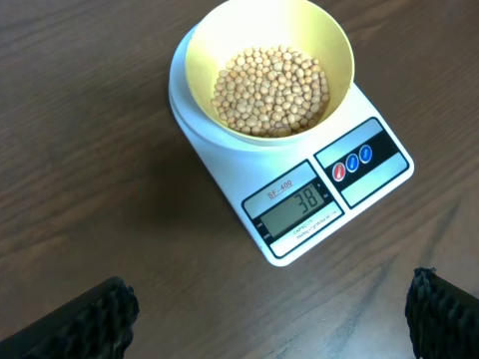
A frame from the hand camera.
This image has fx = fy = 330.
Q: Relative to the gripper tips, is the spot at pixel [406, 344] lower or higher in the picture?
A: lower
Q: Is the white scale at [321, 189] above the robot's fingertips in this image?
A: yes
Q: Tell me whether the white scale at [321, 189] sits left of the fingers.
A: no
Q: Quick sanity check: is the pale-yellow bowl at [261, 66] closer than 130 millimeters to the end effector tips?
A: no
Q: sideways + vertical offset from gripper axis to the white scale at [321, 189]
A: 1.7 inches right; 2.1 inches down
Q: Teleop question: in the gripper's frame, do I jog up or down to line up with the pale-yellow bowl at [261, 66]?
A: up
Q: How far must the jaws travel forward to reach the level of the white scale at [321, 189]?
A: 6.7 inches
